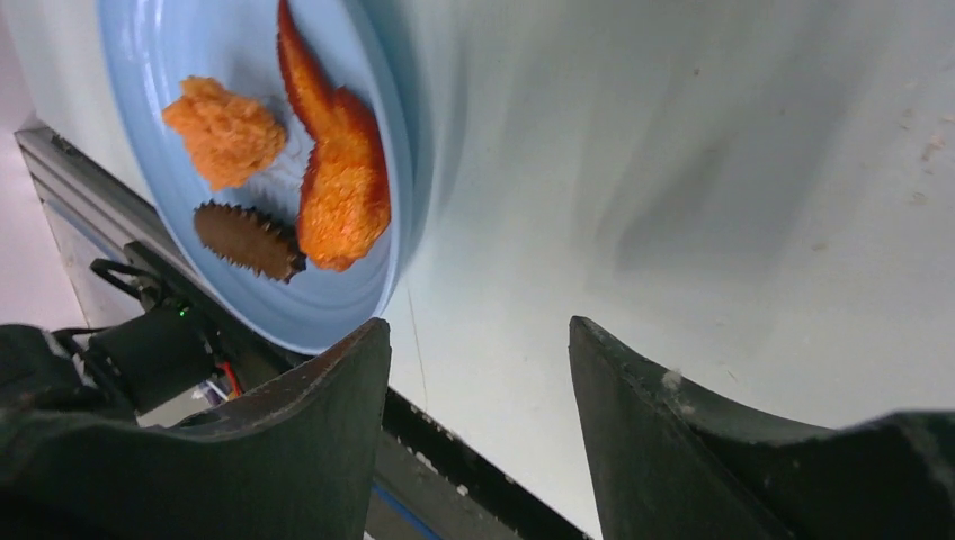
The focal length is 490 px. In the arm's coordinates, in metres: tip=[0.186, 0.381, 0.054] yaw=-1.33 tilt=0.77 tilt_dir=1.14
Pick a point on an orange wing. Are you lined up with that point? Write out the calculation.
Orange wing: at (346, 201)
Going straight down, the gripper lands at: (537, 287)
Error right in the picture ≈ -0.069 m
Error up in the picture ≈ 0.025 m
Picture right, in the arm's axes = (cos(yaw), sin(yaw)) = (cos(-1.33), sin(-1.33)) = (0.238, -0.971)
Picture up, in the arm's axes = (-sin(yaw), cos(yaw)) = (0.971, 0.238)
Move = error right × picture right + error up × picture up = -0.069 × (0.238, -0.971) + 0.025 × (0.971, 0.238) = (0.008, 0.073) m
New position = tip + move = (0.186, 0.381) + (0.008, 0.073) = (0.194, 0.454) m
Distance to move = √(0.008² + 0.073²) = 0.073 m
Lined up (within 0.02 m)? 0.073 ≥ 0.02, so no
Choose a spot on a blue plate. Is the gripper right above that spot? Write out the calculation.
Blue plate: at (173, 39)
Going straight down, the gripper lands at: (537, 287)
Error right in the picture ≈ -0.191 m
Error up in the picture ≈ 0.082 m
Picture right, in the arm's axes = (cos(yaw), sin(yaw)) = (cos(-1.33), sin(-1.33)) = (0.238, -0.971)
Picture up, in the arm's axes = (-sin(yaw), cos(yaw)) = (0.971, 0.238)
Move = error right × picture right + error up × picture up = -0.191 × (0.238, -0.971) + 0.082 × (0.971, 0.238) = (0.034, 0.205) m
New position = tip + move = (0.186, 0.381) + (0.034, 0.205) = (0.220, 0.586) m
Distance to move = √(0.034² + 0.205²) = 0.208 m
Lined up (within 0.02 m)? 0.208 ≥ 0.02, so no
